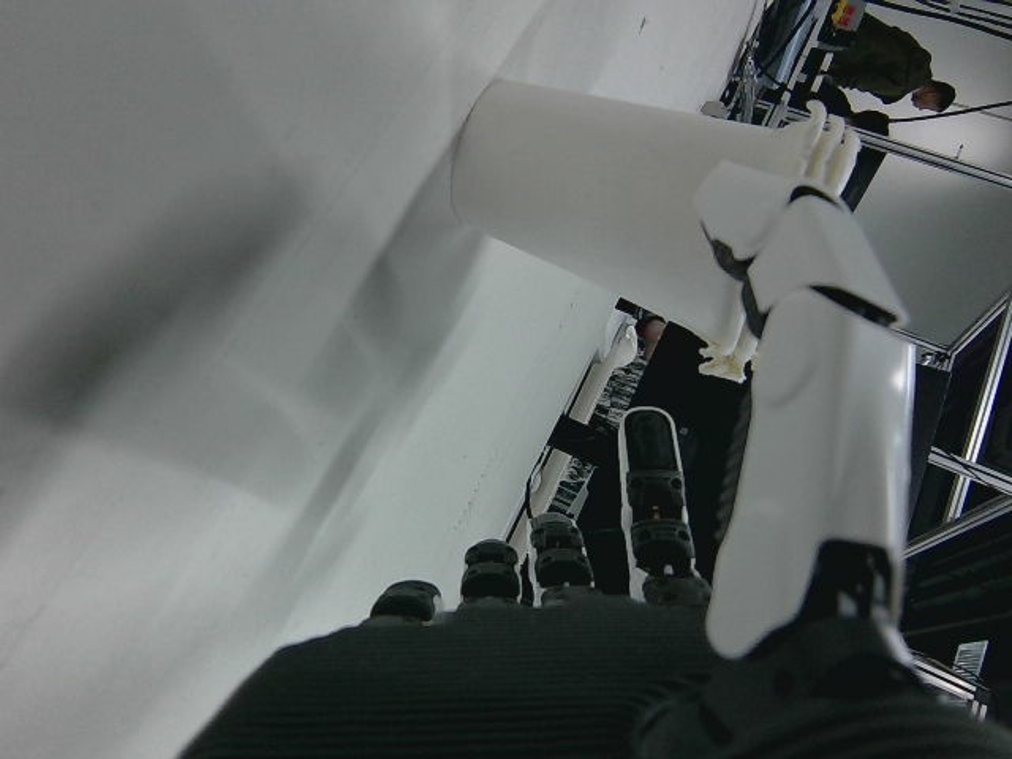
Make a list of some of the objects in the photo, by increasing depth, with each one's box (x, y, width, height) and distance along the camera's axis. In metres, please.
1. cream plastic part: [707, 289, 207, 367], 0.082 m
2. cream plastic part: [822, 128, 40, 66], 0.208 m
3. cream plastic part: [805, 103, 39, 79], 0.211 m
4. white cylinder: [452, 82, 369, 269], 0.226 m
5. cream plastic part: [699, 326, 58, 58], 0.243 m

